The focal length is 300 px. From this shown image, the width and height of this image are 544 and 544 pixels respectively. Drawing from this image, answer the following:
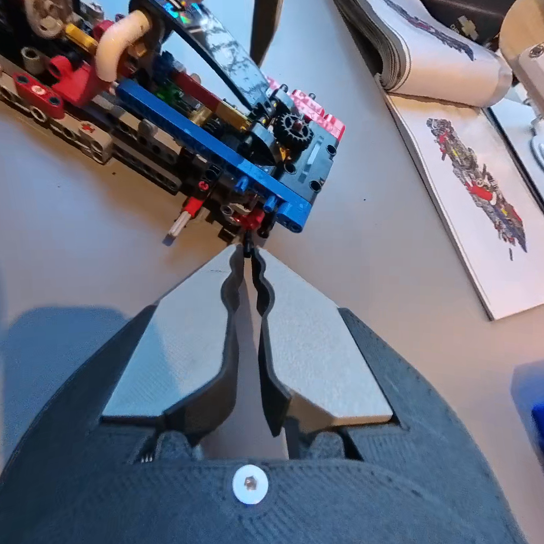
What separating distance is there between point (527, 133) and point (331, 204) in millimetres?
427

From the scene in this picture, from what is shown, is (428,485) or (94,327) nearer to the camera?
(428,485)

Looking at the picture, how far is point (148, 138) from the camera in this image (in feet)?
0.487

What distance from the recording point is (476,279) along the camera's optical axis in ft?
0.900

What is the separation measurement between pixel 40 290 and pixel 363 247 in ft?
0.656

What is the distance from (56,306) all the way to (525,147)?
576 mm

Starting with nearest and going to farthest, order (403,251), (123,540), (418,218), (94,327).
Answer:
1. (123,540)
2. (94,327)
3. (403,251)
4. (418,218)

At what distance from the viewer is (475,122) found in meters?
0.392

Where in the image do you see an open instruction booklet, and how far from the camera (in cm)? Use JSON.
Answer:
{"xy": [494, 216], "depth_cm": 33.0}

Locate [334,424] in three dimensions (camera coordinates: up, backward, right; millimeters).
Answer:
(-32, -64, 13)

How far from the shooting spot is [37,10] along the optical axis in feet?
0.397

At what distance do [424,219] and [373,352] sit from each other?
0.762 ft

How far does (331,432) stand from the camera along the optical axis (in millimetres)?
62

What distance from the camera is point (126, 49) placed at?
132 mm

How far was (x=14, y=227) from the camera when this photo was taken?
0.128m

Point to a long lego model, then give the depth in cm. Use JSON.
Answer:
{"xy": [162, 123], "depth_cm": 13.3}

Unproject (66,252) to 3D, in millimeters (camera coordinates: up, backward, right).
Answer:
(9, -135, -98)

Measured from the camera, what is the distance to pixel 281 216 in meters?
0.142

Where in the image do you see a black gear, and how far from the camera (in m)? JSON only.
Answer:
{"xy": [295, 133], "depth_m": 0.152}

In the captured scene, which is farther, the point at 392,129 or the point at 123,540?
the point at 392,129

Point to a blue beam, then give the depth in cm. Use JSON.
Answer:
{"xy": [212, 150], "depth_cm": 13.4}
